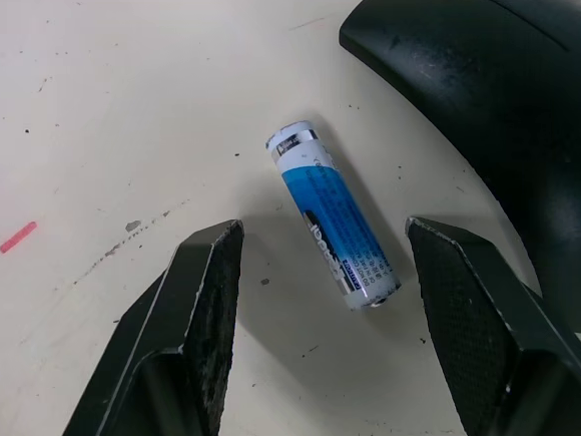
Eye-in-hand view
farther from camera: the point at (139, 306) or the point at (138, 129)? Answer: the point at (138, 129)
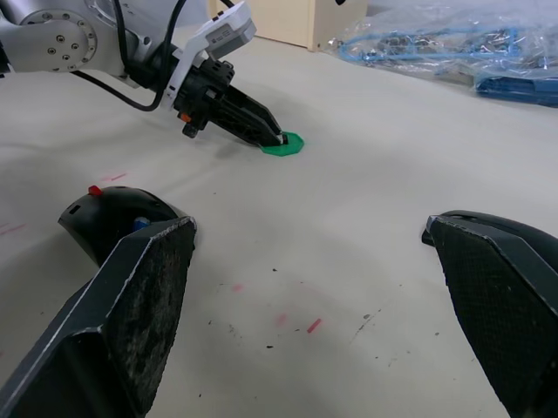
farther from camera: the point at (363, 28) or the point at (520, 94)? Answer: the point at (363, 28)
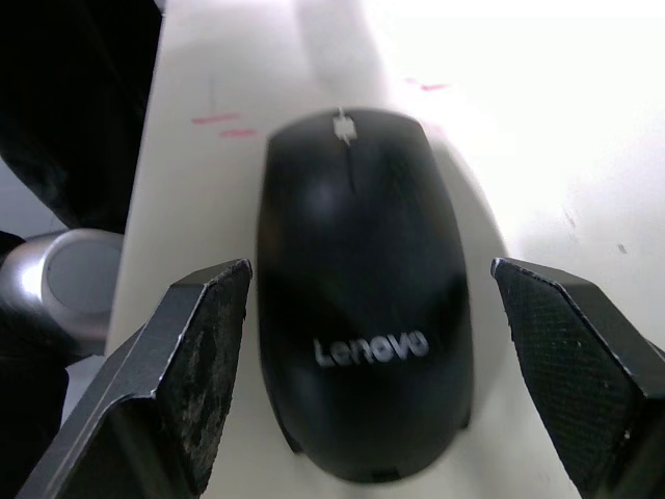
farther from camera: the point at (43, 265) or the point at (459, 141)? Answer: the point at (43, 265)
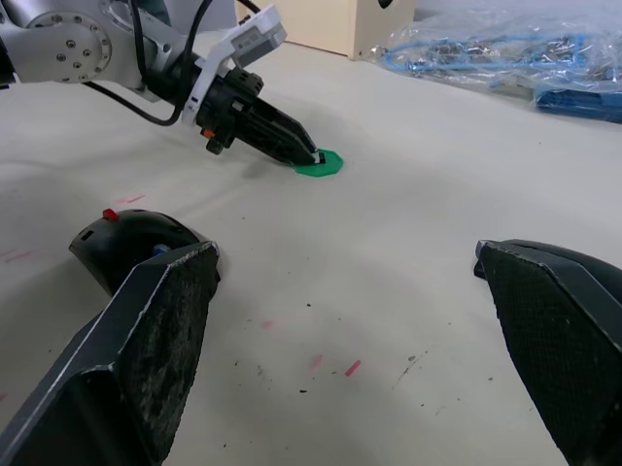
farther from camera: the point at (389, 319) or the point at (592, 86)? Answer: the point at (592, 86)
